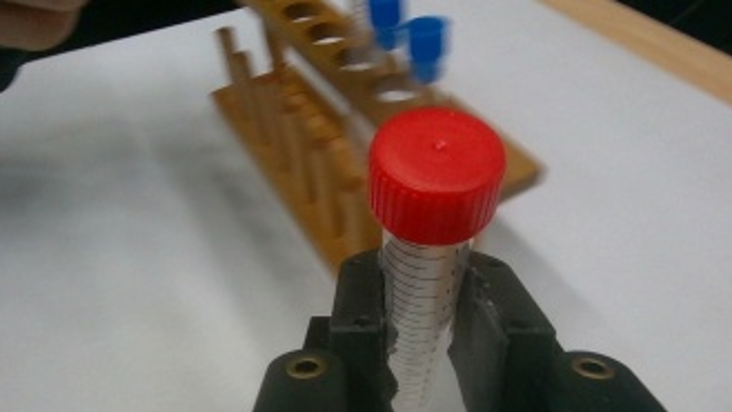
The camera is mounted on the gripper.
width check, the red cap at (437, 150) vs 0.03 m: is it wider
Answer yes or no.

No.

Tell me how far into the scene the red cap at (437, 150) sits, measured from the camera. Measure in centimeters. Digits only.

6.8

